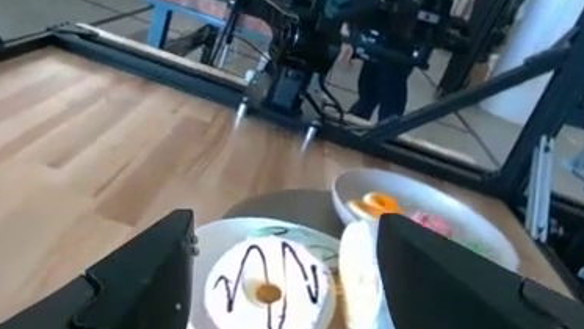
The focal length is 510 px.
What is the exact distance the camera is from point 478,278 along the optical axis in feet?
0.257

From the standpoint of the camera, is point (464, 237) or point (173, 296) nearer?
point (173, 296)

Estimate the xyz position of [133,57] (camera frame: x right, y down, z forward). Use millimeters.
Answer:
(-254, -172, 790)

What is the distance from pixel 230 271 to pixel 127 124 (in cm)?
32.2

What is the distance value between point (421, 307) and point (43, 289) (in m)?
0.297

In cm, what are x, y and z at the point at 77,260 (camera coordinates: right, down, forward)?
(-15.3, 6.9, 35.1)

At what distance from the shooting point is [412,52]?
0.596 m

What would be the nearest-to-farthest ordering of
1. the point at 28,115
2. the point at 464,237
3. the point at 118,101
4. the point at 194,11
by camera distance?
the point at 28,115 → the point at 464,237 → the point at 118,101 → the point at 194,11

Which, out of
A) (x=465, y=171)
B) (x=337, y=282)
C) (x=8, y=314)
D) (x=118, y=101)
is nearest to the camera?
(x=8, y=314)

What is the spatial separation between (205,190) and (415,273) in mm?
432

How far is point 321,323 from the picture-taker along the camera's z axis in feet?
1.041

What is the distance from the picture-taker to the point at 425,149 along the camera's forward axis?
33.18 inches

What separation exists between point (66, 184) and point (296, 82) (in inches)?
15.94

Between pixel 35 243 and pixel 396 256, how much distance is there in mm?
327

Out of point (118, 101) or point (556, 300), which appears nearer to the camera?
point (556, 300)

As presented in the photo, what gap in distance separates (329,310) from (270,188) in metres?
0.248

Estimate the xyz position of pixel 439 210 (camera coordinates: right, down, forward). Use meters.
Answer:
(0.172, 0.054, 0.614)

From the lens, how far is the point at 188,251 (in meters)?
0.093

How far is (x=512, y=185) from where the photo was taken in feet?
2.572

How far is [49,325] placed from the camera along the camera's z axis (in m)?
0.058

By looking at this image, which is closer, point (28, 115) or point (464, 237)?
point (28, 115)

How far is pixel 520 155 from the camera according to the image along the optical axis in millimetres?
771

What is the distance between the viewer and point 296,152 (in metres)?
0.685
